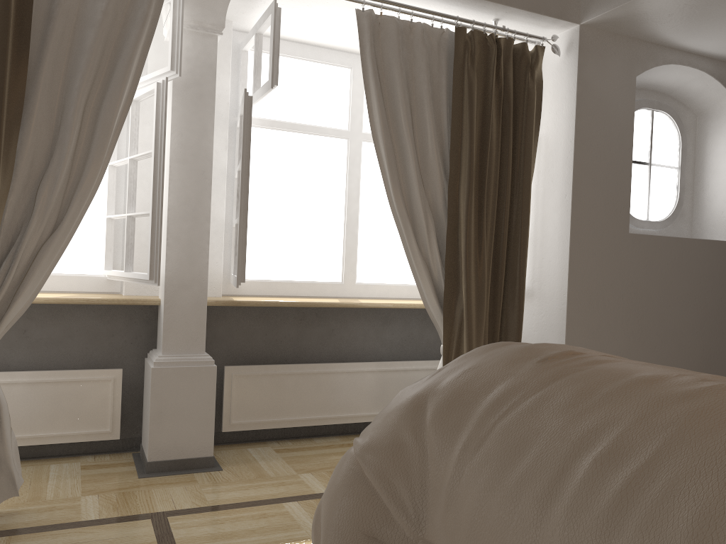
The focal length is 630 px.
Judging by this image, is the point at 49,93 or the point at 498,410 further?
the point at 49,93

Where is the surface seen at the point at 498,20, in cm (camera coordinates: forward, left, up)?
(323, -69, 129)

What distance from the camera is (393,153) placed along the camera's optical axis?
119 inches

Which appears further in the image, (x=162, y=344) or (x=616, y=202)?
(x=616, y=202)

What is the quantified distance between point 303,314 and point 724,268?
8.29 ft

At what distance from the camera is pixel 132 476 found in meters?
2.86

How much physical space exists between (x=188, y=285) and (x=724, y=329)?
10.2 ft

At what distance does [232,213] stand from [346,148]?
822 millimetres

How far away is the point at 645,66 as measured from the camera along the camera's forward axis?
3.45 meters

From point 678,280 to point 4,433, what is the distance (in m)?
3.43

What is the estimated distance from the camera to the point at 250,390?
339 cm

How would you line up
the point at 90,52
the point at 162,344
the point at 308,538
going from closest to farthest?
the point at 308,538, the point at 90,52, the point at 162,344

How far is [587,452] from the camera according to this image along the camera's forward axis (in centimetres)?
62

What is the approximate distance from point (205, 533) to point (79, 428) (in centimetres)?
111

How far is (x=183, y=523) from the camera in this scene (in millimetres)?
2383

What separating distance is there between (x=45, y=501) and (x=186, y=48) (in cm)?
207

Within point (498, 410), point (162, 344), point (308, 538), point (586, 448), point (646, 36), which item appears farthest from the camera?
point (646, 36)

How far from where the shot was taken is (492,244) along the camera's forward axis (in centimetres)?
323

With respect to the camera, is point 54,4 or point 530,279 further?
point 530,279

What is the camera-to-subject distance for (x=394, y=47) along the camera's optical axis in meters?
3.00

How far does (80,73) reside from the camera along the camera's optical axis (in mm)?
2434

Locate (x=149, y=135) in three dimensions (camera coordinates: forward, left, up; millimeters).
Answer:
(3251, 1102, 706)

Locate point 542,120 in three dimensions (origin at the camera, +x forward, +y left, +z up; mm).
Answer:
(3493, -995, 845)
